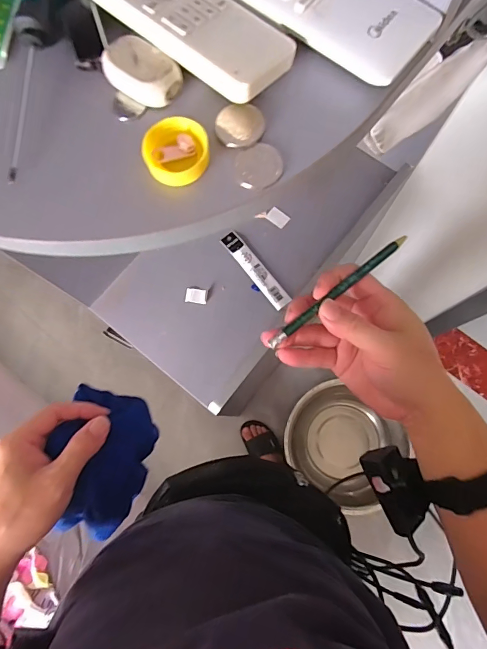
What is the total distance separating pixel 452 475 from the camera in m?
0.306

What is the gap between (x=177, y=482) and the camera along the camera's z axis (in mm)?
523

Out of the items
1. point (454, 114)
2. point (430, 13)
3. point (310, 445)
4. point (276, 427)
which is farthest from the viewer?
point (276, 427)

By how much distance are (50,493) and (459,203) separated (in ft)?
2.434

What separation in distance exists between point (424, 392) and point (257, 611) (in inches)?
7.38

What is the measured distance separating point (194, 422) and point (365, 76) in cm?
120.1

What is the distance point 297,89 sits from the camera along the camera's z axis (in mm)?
205

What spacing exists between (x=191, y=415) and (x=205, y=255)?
0.757m

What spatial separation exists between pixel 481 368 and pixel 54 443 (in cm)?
136.3

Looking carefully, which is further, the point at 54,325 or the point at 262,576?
the point at 54,325

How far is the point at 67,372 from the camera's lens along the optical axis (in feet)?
4.678

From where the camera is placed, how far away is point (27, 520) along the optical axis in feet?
1.006

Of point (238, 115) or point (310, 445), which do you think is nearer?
point (238, 115)

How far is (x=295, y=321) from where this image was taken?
305 mm

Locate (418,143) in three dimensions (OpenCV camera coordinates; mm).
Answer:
(277, -287, 636)

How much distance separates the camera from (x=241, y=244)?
26.76 inches

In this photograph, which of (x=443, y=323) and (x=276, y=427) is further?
(x=276, y=427)

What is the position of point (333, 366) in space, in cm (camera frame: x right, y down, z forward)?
(7.6, 3.5, 33.6)

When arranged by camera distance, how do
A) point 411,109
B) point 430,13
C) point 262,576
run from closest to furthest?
1. point 430,13
2. point 262,576
3. point 411,109

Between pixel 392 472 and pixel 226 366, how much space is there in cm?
33.8

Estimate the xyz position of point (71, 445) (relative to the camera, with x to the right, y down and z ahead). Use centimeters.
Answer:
(-14.3, 10.1, 33.4)

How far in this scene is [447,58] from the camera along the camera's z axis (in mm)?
330

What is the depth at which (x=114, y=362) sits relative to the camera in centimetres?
142.5
